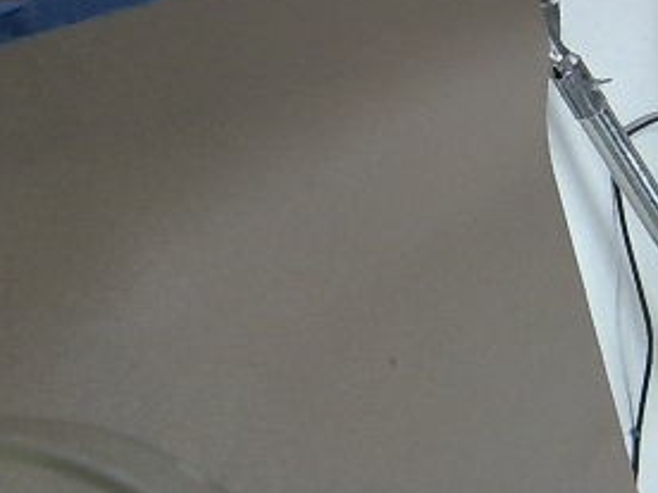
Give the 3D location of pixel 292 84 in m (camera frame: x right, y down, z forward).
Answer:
(-0.010, -0.043, 0.291)

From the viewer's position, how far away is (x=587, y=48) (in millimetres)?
653

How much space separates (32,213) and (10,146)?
1.4cm

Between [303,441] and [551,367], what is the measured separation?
12.7 centimetres

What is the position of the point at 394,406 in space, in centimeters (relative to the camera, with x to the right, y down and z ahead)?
(1.8, 4.5, 31.5)

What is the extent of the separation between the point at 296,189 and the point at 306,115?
0.021 meters

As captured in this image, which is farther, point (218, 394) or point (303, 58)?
point (303, 58)

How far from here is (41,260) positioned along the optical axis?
22.8cm

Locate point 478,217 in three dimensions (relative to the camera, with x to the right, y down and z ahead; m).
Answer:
(0.047, -0.009, 0.355)

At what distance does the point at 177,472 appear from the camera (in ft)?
0.825

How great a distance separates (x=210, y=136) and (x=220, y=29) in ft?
0.091

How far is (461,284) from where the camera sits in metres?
0.345

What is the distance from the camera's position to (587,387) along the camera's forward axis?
15.75 inches

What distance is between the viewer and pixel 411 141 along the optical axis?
0.331 metres

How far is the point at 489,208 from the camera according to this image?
1.185 feet

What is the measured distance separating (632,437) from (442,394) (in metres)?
0.360

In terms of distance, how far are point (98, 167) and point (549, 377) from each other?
0.197 metres

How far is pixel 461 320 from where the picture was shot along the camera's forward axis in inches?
13.53

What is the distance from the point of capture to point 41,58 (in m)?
0.231
